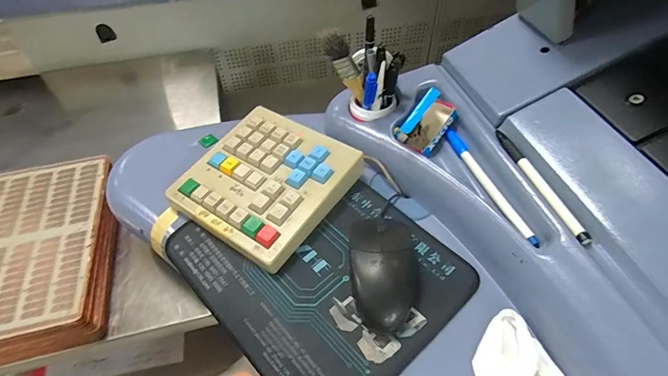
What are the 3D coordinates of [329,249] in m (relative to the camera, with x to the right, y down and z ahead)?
(-0.004, 0.061, 0.395)

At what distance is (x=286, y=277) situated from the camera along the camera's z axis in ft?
1.24

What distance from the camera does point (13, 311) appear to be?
1.419ft

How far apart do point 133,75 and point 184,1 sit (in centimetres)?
18.8

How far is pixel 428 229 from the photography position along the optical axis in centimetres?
40.9

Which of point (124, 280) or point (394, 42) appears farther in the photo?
point (394, 42)

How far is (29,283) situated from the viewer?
453 millimetres

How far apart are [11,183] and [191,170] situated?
30.5 cm

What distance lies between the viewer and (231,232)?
0.39m

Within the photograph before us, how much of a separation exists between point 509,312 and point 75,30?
87.6 cm

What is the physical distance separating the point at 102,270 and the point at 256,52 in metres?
0.58

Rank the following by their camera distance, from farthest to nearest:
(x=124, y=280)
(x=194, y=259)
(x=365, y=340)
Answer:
(x=124, y=280) > (x=194, y=259) > (x=365, y=340)

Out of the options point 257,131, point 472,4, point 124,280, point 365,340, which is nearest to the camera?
point 365,340

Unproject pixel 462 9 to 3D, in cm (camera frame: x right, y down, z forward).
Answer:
(28.7, -39.8, 88.8)

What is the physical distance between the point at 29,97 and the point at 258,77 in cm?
45.4

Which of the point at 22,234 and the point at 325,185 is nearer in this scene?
the point at 325,185

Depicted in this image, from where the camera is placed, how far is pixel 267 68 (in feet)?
3.06

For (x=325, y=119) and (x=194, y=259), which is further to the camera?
(x=325, y=119)

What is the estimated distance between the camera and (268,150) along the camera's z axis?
44.2 centimetres

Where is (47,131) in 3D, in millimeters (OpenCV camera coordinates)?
(-506, -100, 703)

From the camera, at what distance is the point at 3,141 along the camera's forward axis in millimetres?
672

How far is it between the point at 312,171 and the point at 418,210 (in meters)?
0.12

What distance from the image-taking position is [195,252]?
1.328 ft
